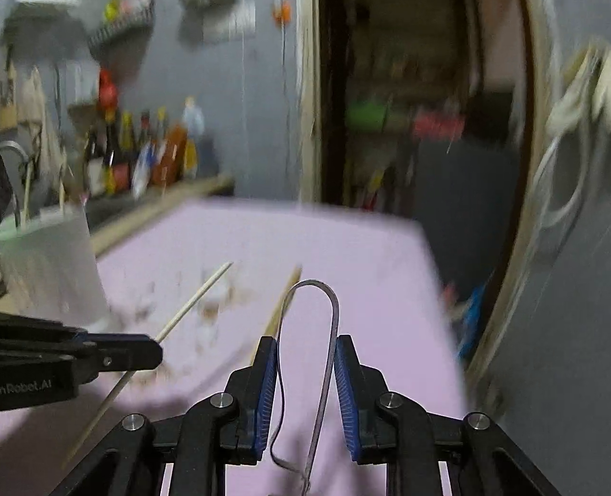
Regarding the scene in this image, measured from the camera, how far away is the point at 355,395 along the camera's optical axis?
0.080 metres

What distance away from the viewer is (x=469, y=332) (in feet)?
3.418

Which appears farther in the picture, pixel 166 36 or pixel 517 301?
pixel 517 301

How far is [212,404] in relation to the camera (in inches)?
2.80

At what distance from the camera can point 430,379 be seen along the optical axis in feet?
0.652

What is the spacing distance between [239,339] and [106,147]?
2.901 ft

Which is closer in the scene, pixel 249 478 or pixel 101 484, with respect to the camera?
pixel 101 484

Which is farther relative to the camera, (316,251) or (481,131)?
(481,131)

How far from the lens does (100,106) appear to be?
29.82 inches

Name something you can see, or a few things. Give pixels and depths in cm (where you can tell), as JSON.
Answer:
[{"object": "dark doorway", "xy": [409, 108], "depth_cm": 175.6}, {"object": "white utensil holder", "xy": [53, 261], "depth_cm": 17.8}, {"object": "metal spoon", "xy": [335, 314]}]

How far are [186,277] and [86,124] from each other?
35.30 inches

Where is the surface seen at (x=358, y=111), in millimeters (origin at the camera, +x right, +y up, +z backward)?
(344, 891, -1742)

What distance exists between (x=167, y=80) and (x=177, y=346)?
906mm

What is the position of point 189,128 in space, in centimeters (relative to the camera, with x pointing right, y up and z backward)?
(-33.0, 35.0, -75.3)

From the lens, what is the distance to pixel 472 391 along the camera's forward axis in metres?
0.924

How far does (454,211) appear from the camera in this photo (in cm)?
110.3

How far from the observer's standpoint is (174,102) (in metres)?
0.807

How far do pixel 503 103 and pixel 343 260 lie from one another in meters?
1.155
